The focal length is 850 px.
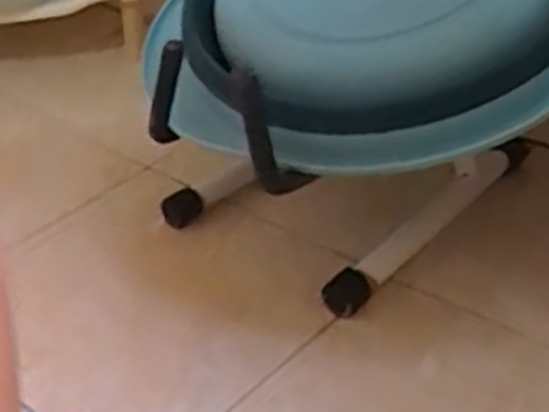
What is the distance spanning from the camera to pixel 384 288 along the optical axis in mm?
726

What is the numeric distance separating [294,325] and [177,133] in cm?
18.6

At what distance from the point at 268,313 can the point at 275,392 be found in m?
0.104

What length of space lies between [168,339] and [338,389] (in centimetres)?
15.4

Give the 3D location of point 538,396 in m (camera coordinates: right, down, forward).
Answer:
(0.189, 0.139, 0.636)

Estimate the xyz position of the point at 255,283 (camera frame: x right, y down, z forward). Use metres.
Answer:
(-0.018, 0.070, 0.770)

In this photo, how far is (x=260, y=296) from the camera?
75.4cm

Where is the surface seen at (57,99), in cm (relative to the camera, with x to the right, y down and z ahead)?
(-26.5, -13.0, 101.0)

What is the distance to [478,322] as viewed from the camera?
2.283 feet

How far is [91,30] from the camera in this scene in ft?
4.014

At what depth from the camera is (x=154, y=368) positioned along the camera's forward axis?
0.673 meters

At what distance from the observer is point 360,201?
76.9cm

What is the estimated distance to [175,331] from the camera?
717mm

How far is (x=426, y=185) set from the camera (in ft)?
2.378

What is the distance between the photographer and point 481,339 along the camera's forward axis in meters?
0.684
